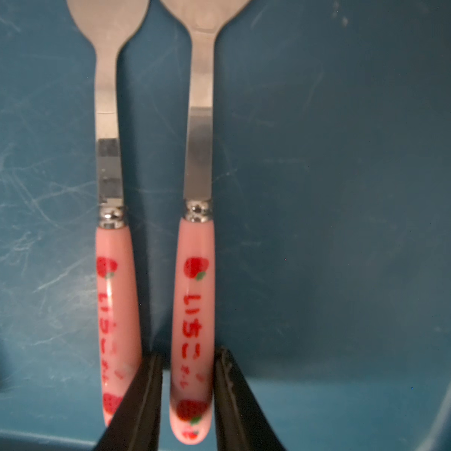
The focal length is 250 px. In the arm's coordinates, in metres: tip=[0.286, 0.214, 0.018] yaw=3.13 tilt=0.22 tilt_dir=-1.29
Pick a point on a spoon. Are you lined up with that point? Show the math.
Spoon: at (203, 16)
Where the gripper would land: (192, 367)
Error right in the picture ≈ 0.003 m
Error up in the picture ≈ 0.106 m
Picture right, in the arm's axes = (cos(yaw), sin(yaw)) = (cos(3.13), sin(3.13)) = (-1.000, 0.012)
Picture up, in the arm's axes = (-sin(yaw), cos(yaw)) = (-0.012, -1.000)
Move = error right * picture right + error up * picture up = 0.003 * (-1.000, 0.012) + 0.106 * (-0.012, -1.000) = (-0.004, -0.106) m
Goal = tip + move = (0.286, 0.214) + (-0.004, -0.106) = (0.282, 0.108) m
Distance to move = sqrt((-0.004)^2 + (-0.106)^2) = 0.106 m
Lined up (within 0.02 m)? 0.106 >= 0.02, so no
